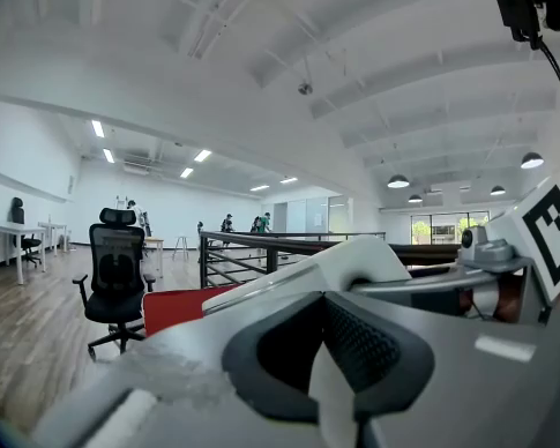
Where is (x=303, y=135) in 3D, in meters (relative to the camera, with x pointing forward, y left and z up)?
(3.240, -0.426, 1.797)

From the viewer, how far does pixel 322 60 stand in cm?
191.0

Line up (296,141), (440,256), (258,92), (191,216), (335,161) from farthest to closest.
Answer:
(191,216)
(335,161)
(296,141)
(258,92)
(440,256)

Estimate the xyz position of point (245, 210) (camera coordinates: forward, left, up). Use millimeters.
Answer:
(6312, 1250, 463)

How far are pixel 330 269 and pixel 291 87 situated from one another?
3.416 meters

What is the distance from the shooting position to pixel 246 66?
2120mm

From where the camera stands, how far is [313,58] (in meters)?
1.894

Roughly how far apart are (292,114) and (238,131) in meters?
1.304

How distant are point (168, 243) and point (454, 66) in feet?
26.418

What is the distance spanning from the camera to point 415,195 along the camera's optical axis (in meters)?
4.460

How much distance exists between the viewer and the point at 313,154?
3.478 meters

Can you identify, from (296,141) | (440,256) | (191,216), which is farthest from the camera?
(191,216)

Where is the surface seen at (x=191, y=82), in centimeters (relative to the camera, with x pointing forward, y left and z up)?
(183.5, 128.6, 182.0)

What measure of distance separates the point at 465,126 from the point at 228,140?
506.1 cm

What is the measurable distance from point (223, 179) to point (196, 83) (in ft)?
12.779

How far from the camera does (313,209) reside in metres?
5.384

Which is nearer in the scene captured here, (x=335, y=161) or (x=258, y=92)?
(x=258, y=92)

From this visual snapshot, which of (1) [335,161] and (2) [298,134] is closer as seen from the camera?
(2) [298,134]

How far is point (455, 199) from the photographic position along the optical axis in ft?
12.152

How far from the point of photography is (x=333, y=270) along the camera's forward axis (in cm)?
14.4

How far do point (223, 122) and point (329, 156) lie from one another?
2581 millimetres

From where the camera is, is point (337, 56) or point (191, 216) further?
point (191, 216)

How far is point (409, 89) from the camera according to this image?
2004 mm
